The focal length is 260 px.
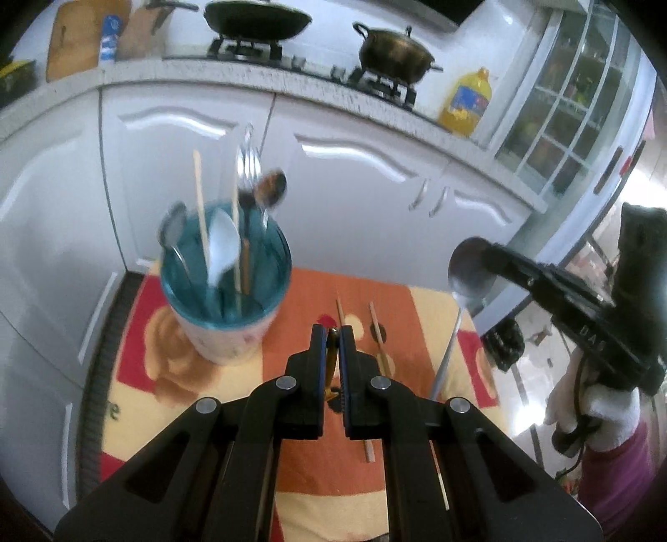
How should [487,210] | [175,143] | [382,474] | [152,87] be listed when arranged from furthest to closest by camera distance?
1. [487,210]
2. [175,143]
3. [152,87]
4. [382,474]

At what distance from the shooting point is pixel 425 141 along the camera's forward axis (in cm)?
49.9

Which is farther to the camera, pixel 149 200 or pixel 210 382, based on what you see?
pixel 149 200

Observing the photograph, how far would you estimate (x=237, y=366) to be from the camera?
273mm

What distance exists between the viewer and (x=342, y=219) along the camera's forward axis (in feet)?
2.23

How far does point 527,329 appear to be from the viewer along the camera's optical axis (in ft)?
4.65

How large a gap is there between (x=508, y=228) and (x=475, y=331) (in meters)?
0.53

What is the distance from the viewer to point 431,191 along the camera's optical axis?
2.057 ft

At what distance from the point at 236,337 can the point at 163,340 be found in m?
0.14

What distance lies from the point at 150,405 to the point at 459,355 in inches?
18.47

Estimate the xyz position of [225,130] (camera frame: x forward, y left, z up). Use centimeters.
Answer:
(46.4, 22.6, 30.9)

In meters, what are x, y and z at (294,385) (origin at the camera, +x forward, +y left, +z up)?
(0.078, 0.012, -0.037)

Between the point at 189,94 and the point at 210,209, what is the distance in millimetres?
390

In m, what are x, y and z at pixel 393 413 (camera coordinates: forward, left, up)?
(0.065, -0.018, -0.041)

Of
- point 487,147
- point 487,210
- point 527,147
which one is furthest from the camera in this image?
point 487,147

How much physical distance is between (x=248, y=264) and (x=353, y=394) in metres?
0.21

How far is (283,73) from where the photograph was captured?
1.219 feet

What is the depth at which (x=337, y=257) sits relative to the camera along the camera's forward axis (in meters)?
0.78

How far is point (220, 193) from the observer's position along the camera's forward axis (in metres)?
0.58

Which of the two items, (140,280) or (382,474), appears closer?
(382,474)

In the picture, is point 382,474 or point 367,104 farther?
point 367,104

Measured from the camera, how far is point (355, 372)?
0.09 m

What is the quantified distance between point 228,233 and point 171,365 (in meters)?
0.17
